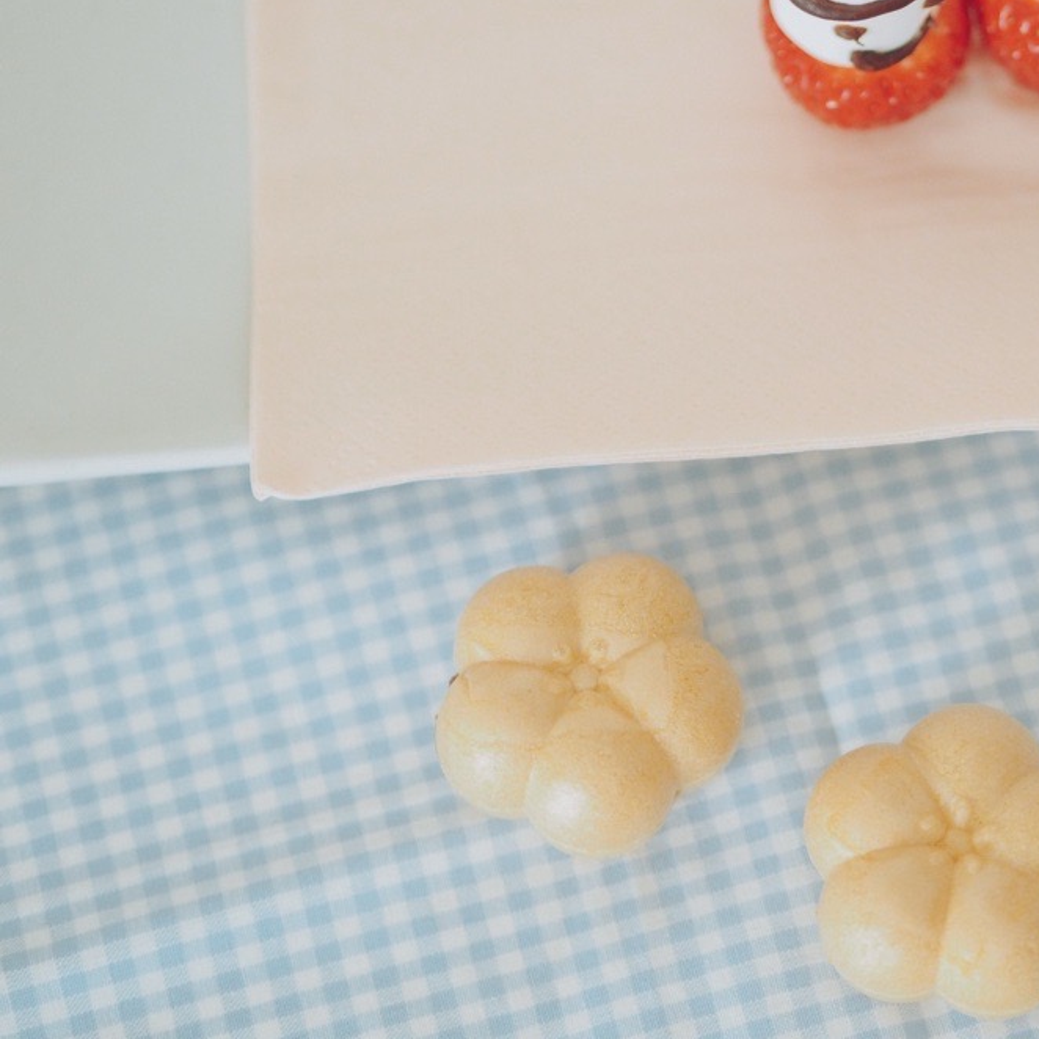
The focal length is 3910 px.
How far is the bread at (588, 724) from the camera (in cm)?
61.3
